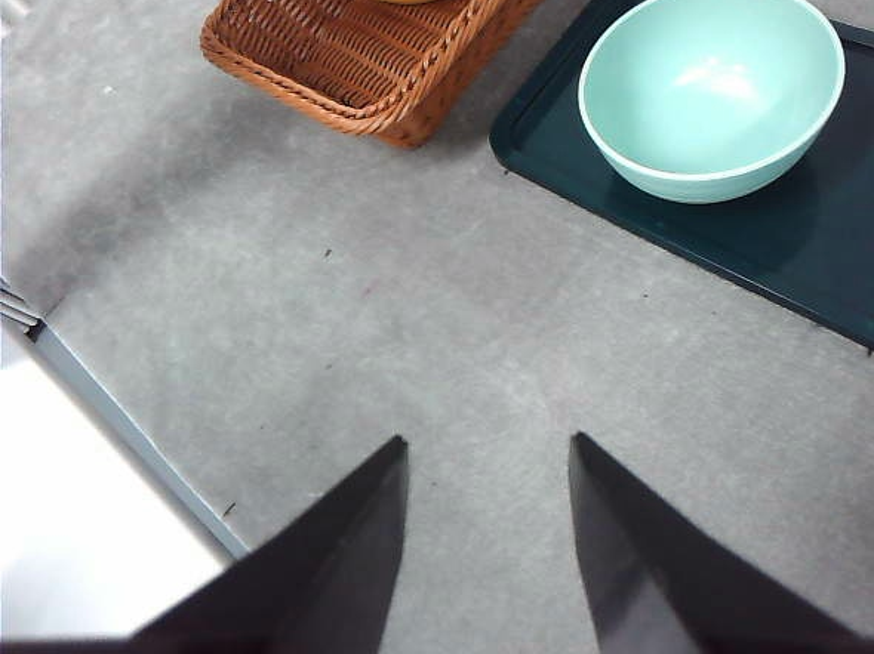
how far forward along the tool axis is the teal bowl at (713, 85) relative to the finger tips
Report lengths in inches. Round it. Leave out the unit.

11

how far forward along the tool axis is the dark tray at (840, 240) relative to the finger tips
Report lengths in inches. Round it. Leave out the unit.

8

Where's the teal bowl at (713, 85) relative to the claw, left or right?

right

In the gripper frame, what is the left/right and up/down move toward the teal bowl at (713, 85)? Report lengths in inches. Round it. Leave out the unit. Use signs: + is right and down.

(+5, -2)

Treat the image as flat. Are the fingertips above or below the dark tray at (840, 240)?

below

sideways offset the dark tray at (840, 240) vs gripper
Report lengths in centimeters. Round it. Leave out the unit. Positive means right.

+17

